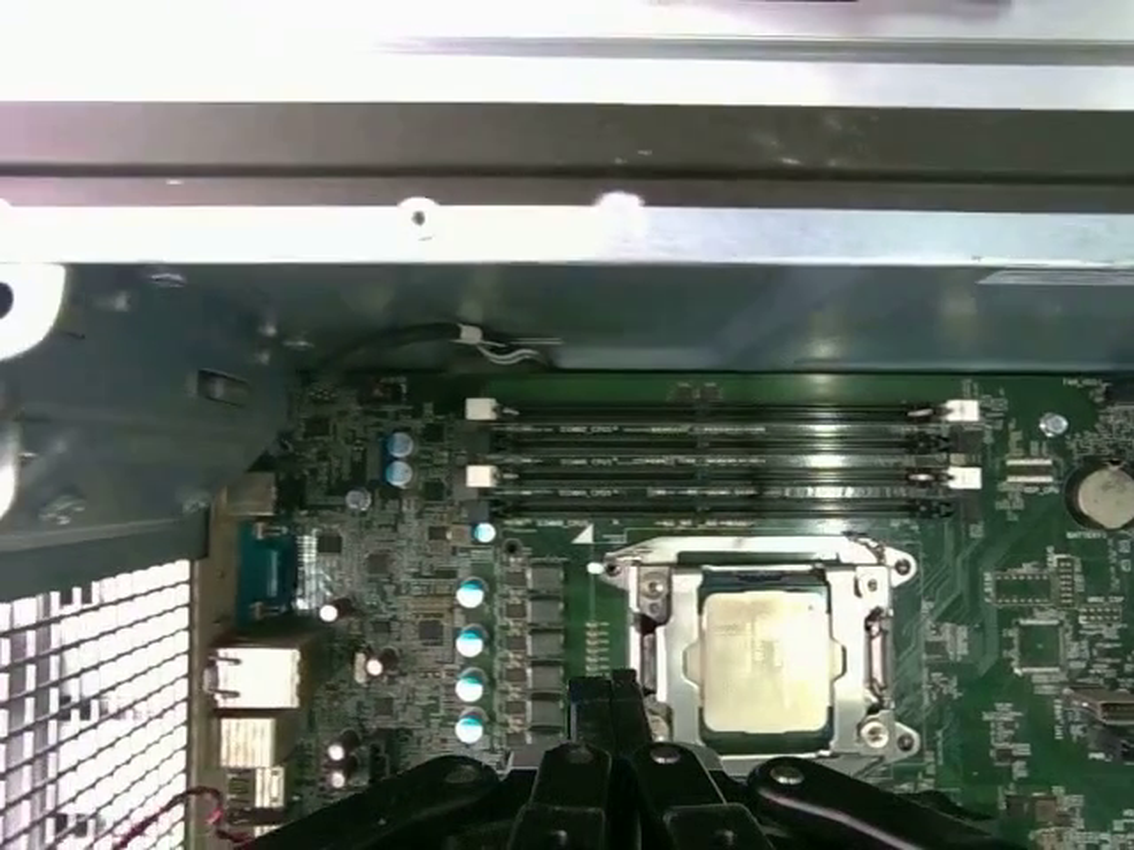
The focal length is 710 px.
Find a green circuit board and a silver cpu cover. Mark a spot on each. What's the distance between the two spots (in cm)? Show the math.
Green circuit board: at (1014, 611), depth: about 22.6 cm
Silver cpu cover: at (757, 633), depth: about 21.7 cm
Gap in the image plane: about 8.7 cm
Depth gap = 22.6 - 21.7 = 0.9 cm
Total distance = sqrt(gap in the image plane^2 + depth gap^2) = sqrt(8.7^2 + 0.9^2) = 8.7 cm
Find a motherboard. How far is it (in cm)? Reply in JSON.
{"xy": [856, 571], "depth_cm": 22.0}
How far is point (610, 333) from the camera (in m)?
0.185
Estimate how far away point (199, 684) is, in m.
0.189
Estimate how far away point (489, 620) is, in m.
0.223
